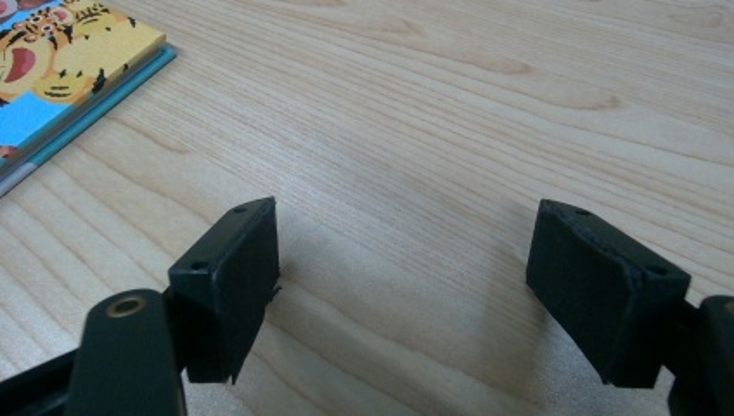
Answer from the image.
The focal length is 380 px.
What distance separates the spot at (78, 134) from the camera, in millimetres?
approximately 127 mm
What distance separates the spot at (719, 207) from the camera, in millimetres?
approximately 114 mm
What distance separates the spot at (501, 127) from the camera, in millimetres?
approximately 129 mm
What distance separates the spot at (502, 325) from the camera, in millimetres?
approximately 98 mm
What distance separates the spot at (326, 215) from the camera, in millimetres?
approximately 113 mm
What distance separates the spot at (345, 363) from the camera, in millimetres?
approximately 94 mm
What's the distance to the spot at (317, 97) from the camera position, in millimetres?
approximately 136 mm
